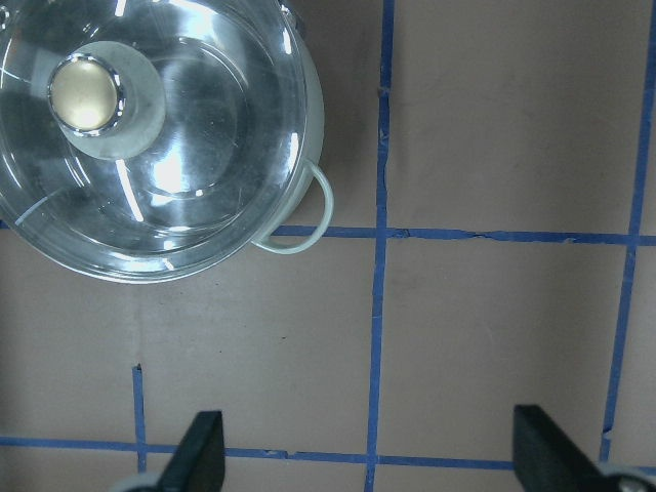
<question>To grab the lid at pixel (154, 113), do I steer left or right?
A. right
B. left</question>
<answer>B</answer>
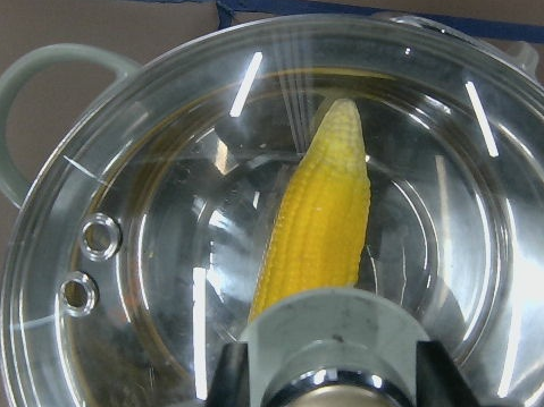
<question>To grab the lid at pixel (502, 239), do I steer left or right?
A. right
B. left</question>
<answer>A</answer>
